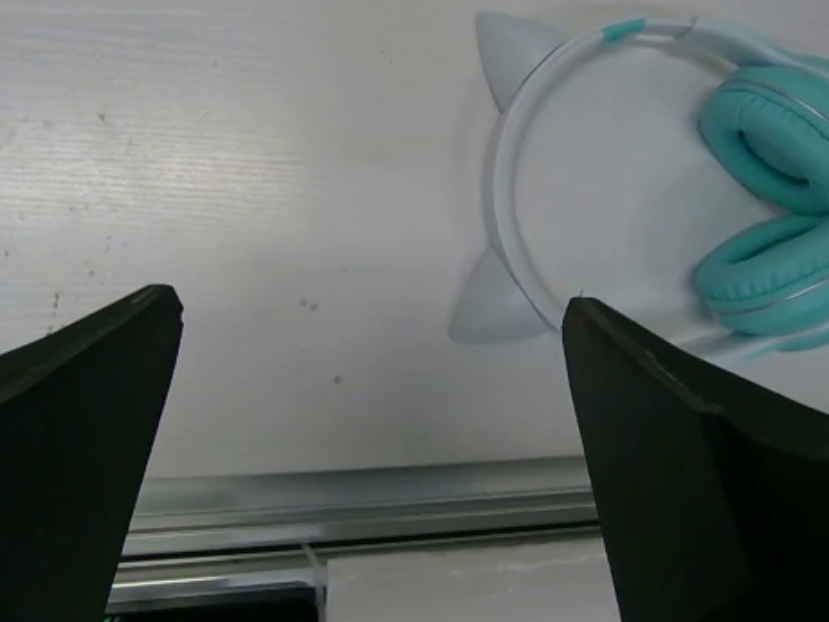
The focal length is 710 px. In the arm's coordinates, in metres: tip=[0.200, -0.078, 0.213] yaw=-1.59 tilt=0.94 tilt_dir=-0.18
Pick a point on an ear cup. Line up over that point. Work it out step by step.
Ear cup: pixel (790, 134)
Going straight down, the gripper lands at: (296, 276)
Gap right in the image ≈ 0.223 m
Gap up in the image ≈ 0.069 m
Image right, in the arm's axes = (cos(yaw), sin(yaw)) = (cos(-1.59), sin(-1.59)) = (-0.019, -1.000)
Image up, in the arm's axes = (-sin(yaw), cos(yaw)) = (1.000, -0.019)
Move = gap right × image right + gap up × image up = 0.223 × (-0.019, -1.000) + 0.069 × (1.000, -0.019) = (0.065, -0.224) m
Target = tip + move = (0.200, -0.078) + (0.065, -0.224) = (0.265, -0.302) m
Length of the move = √(0.065² + (-0.224)²) = 0.233 m
Lined up before moving (within 0.02 m)? 0.233 ≥ 0.02, so no
